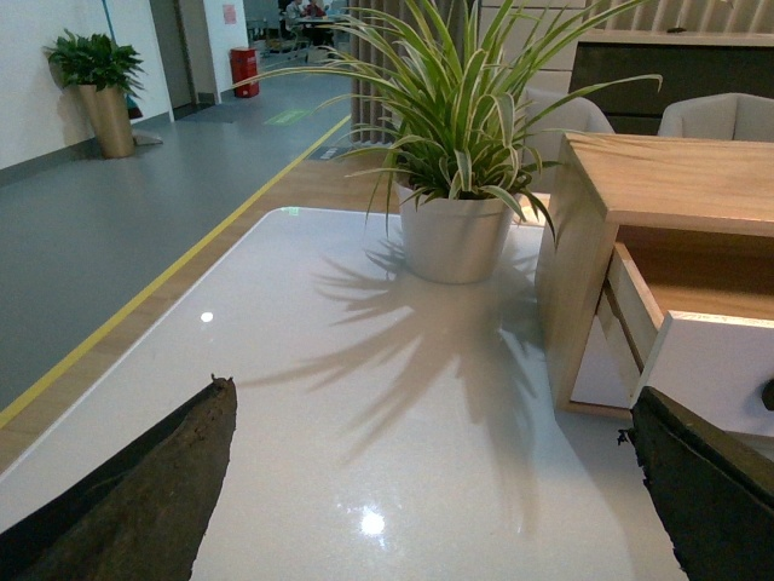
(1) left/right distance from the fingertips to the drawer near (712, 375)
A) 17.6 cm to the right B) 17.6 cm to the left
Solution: A
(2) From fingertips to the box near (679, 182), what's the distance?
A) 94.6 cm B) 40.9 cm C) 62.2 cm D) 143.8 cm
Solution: B
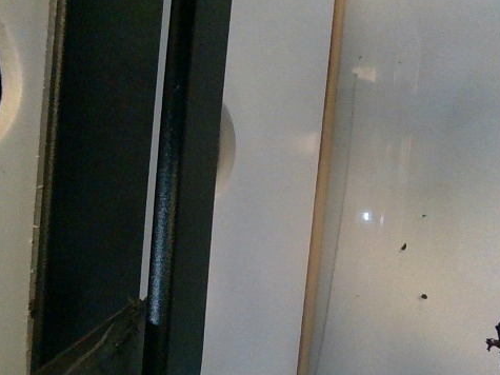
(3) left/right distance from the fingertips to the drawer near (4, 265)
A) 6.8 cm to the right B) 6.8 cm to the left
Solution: B
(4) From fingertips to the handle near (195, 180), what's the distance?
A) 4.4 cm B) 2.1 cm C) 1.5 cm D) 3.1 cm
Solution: A
